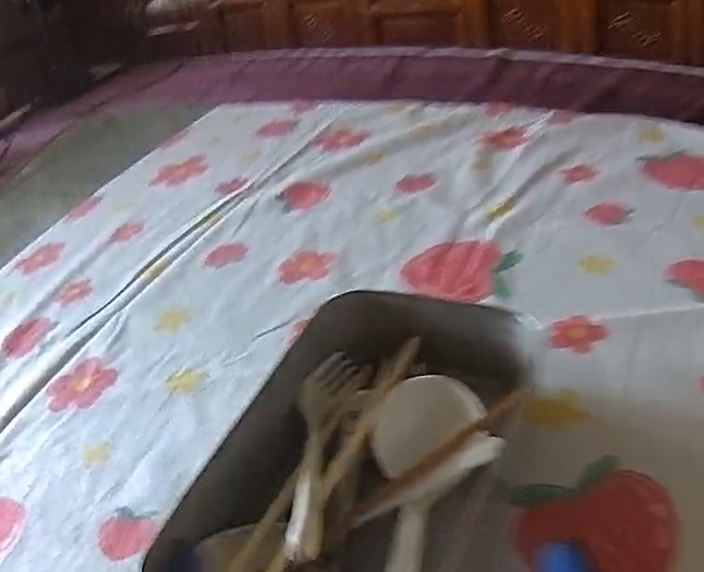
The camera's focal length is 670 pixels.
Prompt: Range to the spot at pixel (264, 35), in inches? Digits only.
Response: 61.5

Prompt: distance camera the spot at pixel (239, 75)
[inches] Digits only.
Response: 55.5

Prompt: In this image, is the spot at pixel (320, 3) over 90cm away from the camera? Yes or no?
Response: Yes.

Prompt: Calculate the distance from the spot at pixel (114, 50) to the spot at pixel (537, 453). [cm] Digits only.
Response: 189.2

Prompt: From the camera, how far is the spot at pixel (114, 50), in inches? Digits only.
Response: 72.4

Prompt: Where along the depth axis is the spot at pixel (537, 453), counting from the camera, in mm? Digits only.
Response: 323

